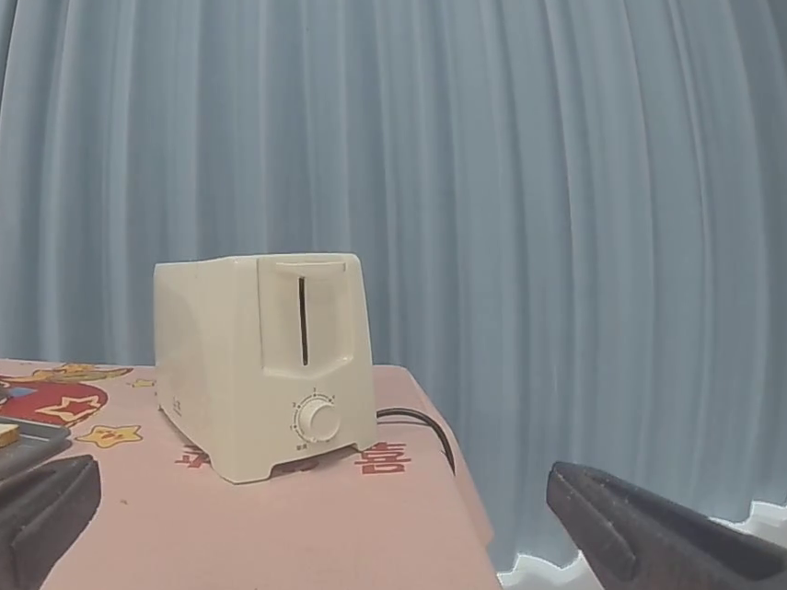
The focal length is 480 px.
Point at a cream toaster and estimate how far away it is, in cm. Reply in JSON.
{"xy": [263, 343], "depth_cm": 32.9}
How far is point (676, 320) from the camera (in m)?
1.113
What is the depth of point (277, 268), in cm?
33.7
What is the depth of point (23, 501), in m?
0.074
